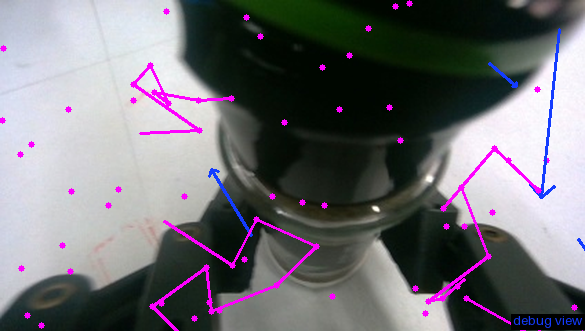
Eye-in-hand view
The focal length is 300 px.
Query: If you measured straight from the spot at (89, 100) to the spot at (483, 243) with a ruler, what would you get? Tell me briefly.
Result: 19.1 centimetres or so.
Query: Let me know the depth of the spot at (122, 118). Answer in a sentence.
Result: The spot at (122, 118) sits about 15.7 centimetres away.
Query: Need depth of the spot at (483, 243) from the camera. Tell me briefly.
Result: Estimated at 6.4 centimetres.
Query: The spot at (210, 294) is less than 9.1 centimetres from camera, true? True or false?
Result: True.
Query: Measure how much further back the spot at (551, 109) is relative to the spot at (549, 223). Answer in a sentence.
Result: Depth difference is 2.9 centimetres.
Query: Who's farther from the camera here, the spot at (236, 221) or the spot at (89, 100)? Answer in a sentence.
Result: That's the spot at (89, 100).
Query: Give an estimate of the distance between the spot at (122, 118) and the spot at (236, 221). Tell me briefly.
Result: 12.0 centimetres
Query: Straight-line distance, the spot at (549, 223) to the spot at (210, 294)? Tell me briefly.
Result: Roughly 14.1 centimetres.
